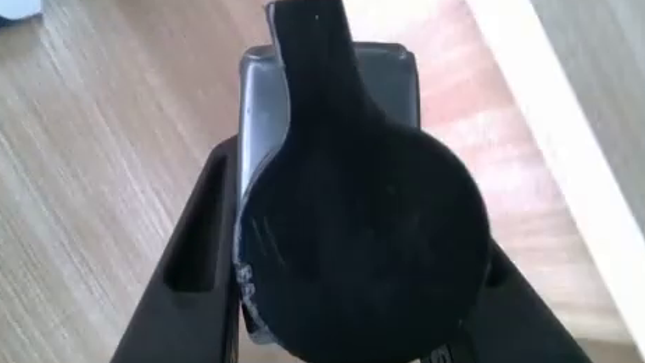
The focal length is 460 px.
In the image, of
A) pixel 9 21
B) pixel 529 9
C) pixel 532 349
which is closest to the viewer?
pixel 532 349

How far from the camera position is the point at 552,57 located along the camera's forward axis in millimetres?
199

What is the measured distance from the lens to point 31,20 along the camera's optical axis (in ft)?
1.038

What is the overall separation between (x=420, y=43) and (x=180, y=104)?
0.211m

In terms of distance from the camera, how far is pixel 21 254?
11.57 inches

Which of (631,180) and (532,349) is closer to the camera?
(532,349)

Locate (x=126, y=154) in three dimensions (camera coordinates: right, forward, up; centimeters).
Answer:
(-15.4, 34.3, 2.1)

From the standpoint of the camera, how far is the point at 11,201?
0.967 feet

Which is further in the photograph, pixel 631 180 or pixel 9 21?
pixel 9 21

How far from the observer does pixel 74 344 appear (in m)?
0.306

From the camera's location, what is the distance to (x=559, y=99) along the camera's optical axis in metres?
0.205

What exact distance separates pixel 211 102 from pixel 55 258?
177 millimetres

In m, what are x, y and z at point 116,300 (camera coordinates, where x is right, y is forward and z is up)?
(-0.154, 0.326, -0.090)

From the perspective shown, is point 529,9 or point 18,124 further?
point 18,124

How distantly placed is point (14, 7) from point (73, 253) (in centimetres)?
17.7

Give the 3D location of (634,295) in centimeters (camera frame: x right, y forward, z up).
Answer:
(14.4, 22.7, -5.3)

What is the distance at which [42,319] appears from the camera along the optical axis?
0.973 ft

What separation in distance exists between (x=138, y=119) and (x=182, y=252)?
0.295 metres

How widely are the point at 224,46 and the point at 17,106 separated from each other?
178 millimetres

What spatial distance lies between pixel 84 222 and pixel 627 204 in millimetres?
328

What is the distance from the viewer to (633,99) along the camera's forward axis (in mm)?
237

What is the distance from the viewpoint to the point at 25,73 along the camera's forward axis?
310 mm

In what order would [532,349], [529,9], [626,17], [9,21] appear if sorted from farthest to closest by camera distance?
1. [9,21]
2. [626,17]
3. [529,9]
4. [532,349]
